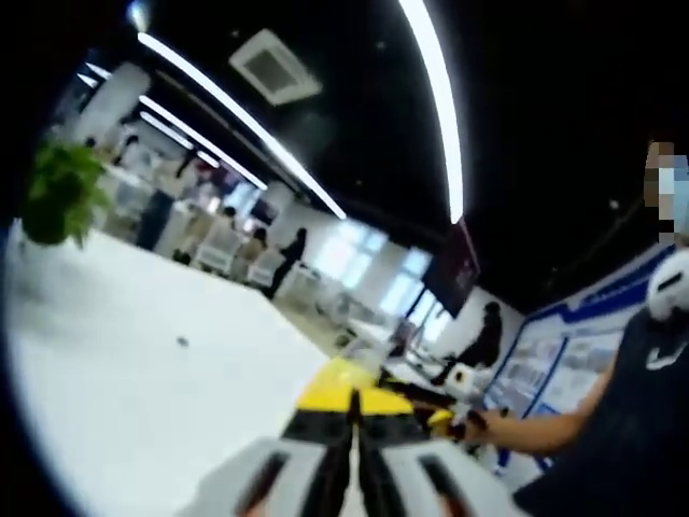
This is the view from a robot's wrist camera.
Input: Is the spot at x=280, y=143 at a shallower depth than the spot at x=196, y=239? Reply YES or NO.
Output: NO
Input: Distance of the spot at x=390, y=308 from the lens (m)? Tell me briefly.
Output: That's 4.60 m.
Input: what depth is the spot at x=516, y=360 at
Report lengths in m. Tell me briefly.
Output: Roughly 2.85 m from the viewpoint.
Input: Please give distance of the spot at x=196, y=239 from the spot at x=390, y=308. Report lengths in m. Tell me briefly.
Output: Somewhere around 3.72 m.
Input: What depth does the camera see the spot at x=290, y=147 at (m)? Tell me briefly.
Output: The spot at x=290, y=147 sits about 3.70 m away.
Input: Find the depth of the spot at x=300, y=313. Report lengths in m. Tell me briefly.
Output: The spot at x=300, y=313 sits about 4.23 m away.
